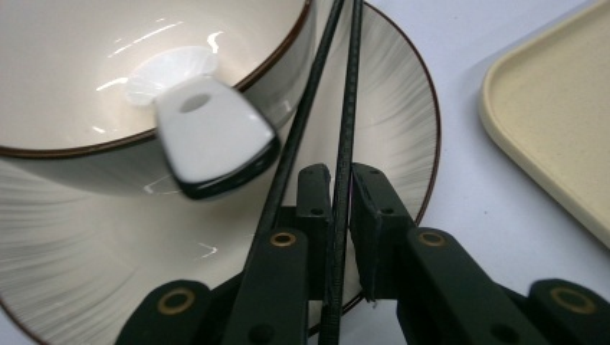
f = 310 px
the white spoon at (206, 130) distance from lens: 5.2 centimeters
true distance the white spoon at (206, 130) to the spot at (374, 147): 9.5 centimeters
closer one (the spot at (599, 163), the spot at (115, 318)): The spot at (115, 318)
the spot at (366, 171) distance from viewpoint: 9.4 centimeters
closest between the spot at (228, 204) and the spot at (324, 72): The spot at (228, 204)
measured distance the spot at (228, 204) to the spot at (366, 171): 6.6 centimeters
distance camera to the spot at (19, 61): 11.0 centimeters
